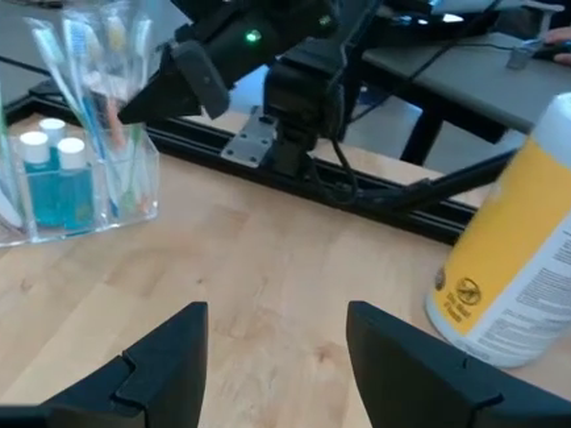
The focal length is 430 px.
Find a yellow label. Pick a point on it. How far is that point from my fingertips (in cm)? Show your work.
Where the fingertips would meet: pixel (275, 315), depth ≈ 11.0 cm
Yellow label: pixel (541, 188), depth ≈ 29.4 cm
Ahead = object depth - fingertip depth = 29.4 - 11.0 = 18.4 cm
Right of the fingertips ≈ 20.3 cm
Down from the fingertips ≈ -5.5 cm
Total distance = √(ahead² + right² + down²) = √(18.4² + 20.3² + (-5.5)²) = 27.9 cm
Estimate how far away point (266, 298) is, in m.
0.402
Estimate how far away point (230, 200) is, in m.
0.511
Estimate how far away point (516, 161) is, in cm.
31.9
